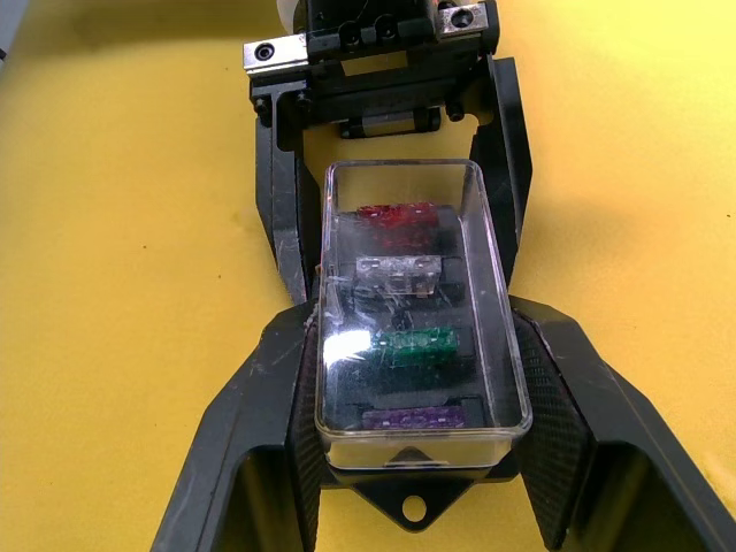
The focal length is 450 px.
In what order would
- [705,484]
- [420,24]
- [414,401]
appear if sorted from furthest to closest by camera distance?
[420,24]
[414,401]
[705,484]

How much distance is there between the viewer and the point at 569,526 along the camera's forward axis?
0.218 feet

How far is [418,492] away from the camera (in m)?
0.10

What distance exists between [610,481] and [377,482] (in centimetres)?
5.0

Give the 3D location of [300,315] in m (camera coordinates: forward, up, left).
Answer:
(0.089, -0.009, 0.014)

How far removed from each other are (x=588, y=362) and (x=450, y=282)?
37mm

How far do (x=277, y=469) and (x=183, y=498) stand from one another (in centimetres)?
1.2

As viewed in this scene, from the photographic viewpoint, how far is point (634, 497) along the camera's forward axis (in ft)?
0.19

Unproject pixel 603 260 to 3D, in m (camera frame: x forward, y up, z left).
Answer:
(0.133, 0.003, -0.068)

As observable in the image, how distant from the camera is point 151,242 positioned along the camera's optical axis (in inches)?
5.60

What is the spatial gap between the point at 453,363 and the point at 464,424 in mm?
12

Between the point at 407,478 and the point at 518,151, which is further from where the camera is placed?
the point at 518,151

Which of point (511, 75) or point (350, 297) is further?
point (511, 75)

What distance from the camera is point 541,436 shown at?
2.86 inches

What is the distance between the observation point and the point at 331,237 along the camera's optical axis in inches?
4.15

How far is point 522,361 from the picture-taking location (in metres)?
0.08

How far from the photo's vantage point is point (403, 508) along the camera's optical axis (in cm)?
9.7

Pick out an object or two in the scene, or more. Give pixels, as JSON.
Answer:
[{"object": "clear cover", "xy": [414, 311]}]
